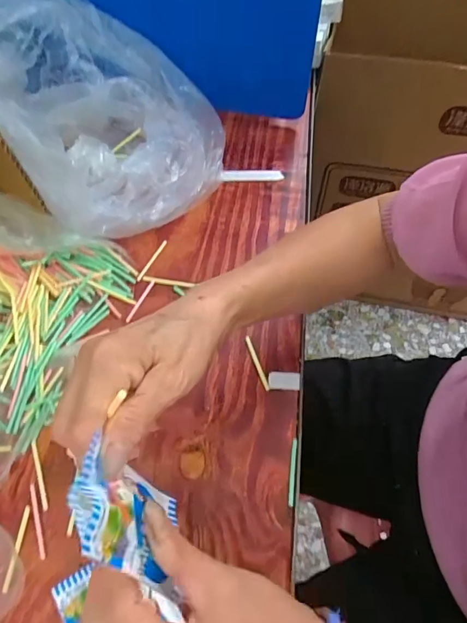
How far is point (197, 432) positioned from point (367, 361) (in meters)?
0.261

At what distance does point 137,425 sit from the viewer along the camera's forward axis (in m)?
0.237

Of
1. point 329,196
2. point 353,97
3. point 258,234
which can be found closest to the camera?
point 258,234

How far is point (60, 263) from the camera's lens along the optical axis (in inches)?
19.29

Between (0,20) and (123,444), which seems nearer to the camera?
(123,444)

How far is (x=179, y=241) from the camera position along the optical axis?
52.4 cm

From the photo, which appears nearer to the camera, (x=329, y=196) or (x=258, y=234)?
(x=258, y=234)

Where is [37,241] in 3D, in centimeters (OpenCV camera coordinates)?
(-21.1, -7.5, 46.0)

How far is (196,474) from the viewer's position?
383 millimetres

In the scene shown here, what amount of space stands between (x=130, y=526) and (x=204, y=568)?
0.047 metres

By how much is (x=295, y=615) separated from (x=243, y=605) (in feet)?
0.105

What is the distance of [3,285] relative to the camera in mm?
469

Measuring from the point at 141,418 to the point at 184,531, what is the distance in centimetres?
17.5

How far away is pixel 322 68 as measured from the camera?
0.685 metres

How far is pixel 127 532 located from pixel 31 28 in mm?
546

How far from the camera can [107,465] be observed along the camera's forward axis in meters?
0.228

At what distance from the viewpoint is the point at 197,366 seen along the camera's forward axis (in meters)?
0.269

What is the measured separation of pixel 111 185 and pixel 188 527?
369 mm

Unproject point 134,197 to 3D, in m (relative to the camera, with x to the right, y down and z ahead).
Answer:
(-0.113, -0.131, 0.490)

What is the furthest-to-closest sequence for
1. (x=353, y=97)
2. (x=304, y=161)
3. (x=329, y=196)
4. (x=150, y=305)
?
(x=329, y=196) > (x=353, y=97) > (x=304, y=161) > (x=150, y=305)

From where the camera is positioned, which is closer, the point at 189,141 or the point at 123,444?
the point at 123,444

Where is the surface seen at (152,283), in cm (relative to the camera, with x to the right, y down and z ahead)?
(-9.2, -3.2, 48.6)

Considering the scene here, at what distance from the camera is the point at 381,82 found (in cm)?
73.9
